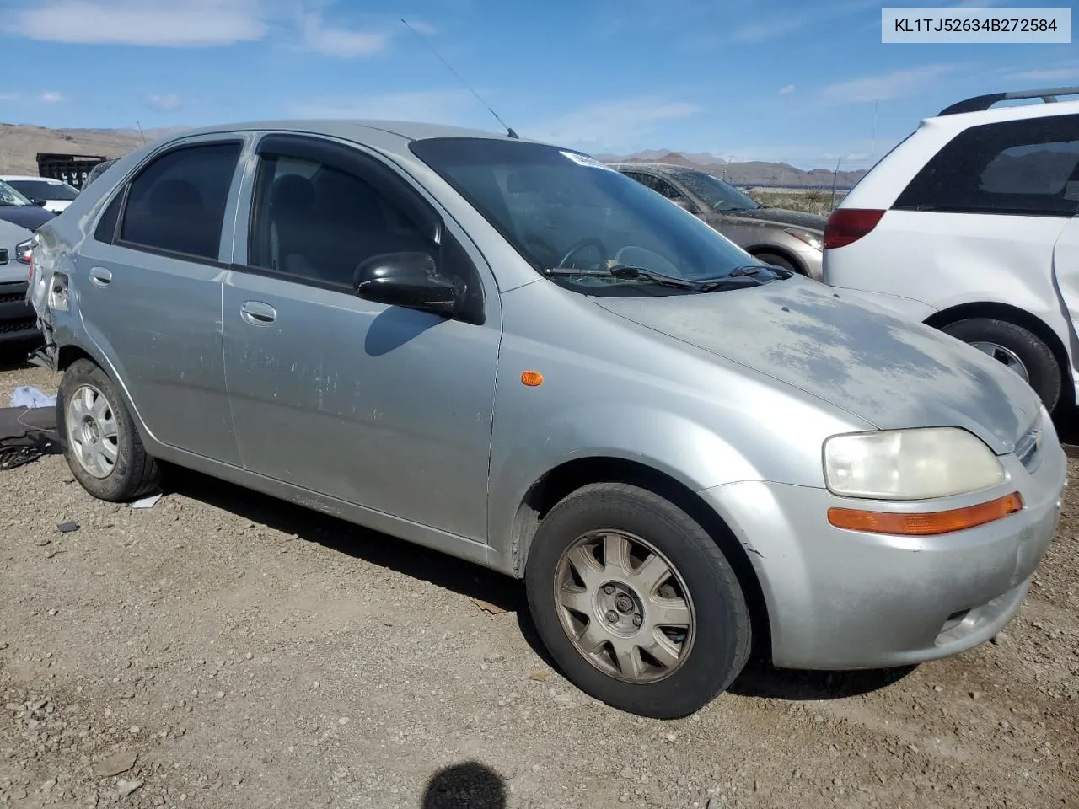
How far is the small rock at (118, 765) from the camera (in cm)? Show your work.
Edges: (94, 772), (137, 754)
Real span: about 13.3 cm
Apparent span = sqrt((137 - 94)^2 + (772 - 754)^2) = 47 px
Focal length: about 880 px
Distance = focal length * real span / apparent span = 880 * 13.3 / 47 = 249.0 cm
